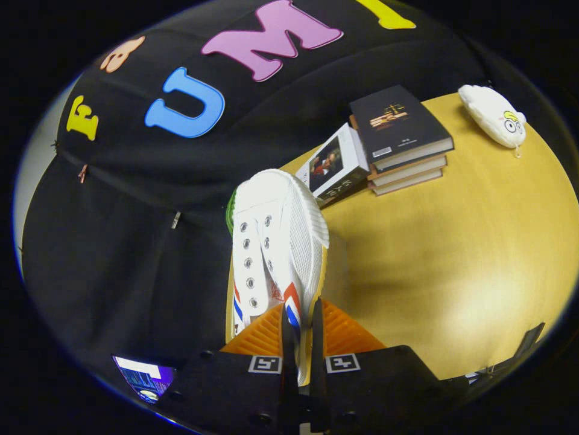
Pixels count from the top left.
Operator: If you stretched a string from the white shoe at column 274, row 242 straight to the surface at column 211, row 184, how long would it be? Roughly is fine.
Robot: 97 cm
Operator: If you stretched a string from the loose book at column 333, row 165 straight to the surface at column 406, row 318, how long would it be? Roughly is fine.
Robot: 40 cm
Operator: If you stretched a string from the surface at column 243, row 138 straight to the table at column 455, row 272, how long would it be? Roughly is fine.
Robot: 85 cm
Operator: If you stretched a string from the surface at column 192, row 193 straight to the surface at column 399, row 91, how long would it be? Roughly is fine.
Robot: 109 cm
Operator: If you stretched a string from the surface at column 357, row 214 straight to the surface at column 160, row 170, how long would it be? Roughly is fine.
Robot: 98 cm
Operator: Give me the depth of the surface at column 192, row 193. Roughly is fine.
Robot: 103 cm
